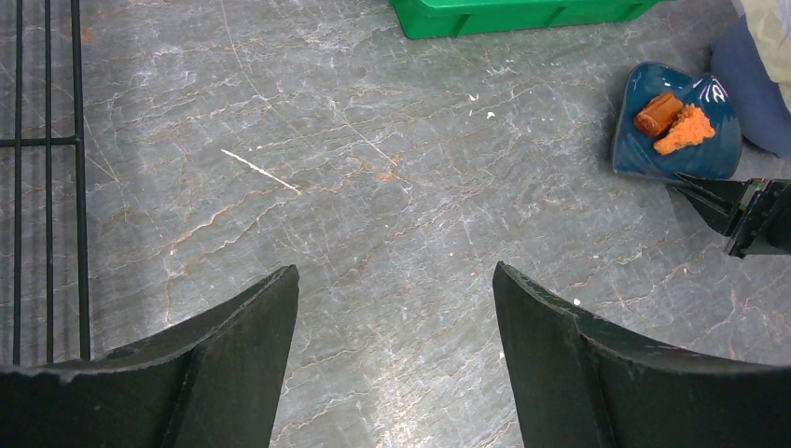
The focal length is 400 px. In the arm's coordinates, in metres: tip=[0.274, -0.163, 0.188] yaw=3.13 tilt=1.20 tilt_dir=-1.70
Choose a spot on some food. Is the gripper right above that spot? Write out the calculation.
Food: pixel (655, 119)
Going straight down, the gripper lands at: (329, 316)
Error right in the picture: about 0.341 m
Error up in the picture: about 0.219 m
Picture right, in the arm's axes = (cos(yaw), sin(yaw)) = (cos(3.13), sin(3.13)) = (-1.000, 0.012)
Picture up, in the arm's axes = (-sin(yaw), cos(yaw)) = (-0.012, -1.000)
Move = error right * picture right + error up * picture up = 0.341 * (-1.000, 0.012) + 0.219 * (-0.012, -1.000) = (-0.344, -0.215) m
Goal = tip + move = (0.274, -0.163) + (-0.344, -0.215) = (-0.070, -0.378) m
Distance to move = sqrt((-0.344)^2 + (-0.215)^2) = 0.406 m
Lined up (within 0.02 m)? 0.406 >= 0.02, so no
